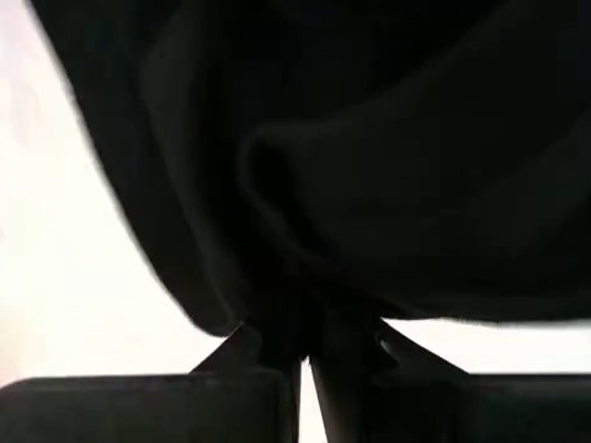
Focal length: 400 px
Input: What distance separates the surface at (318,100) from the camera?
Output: 12.6 cm
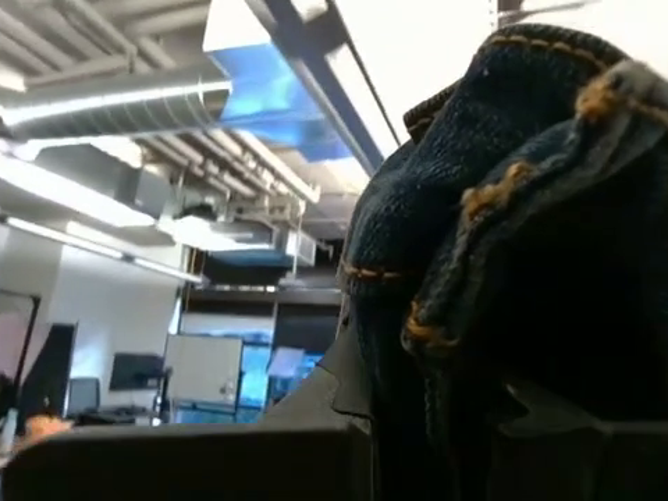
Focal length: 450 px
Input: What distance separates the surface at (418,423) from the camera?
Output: 7.4 cm
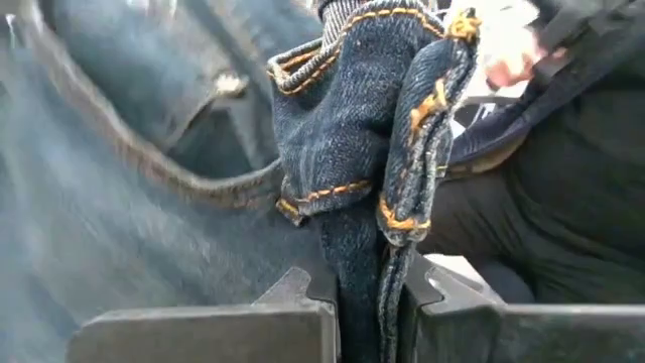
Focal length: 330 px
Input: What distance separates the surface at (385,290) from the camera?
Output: 7.1 cm
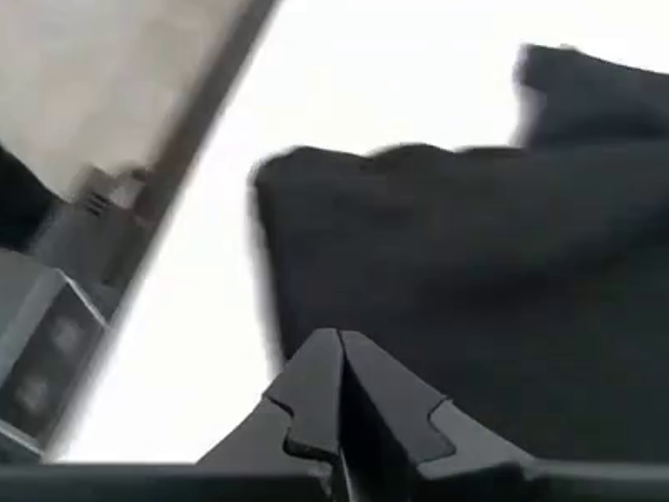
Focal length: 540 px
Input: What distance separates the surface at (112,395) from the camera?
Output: 17.2 cm
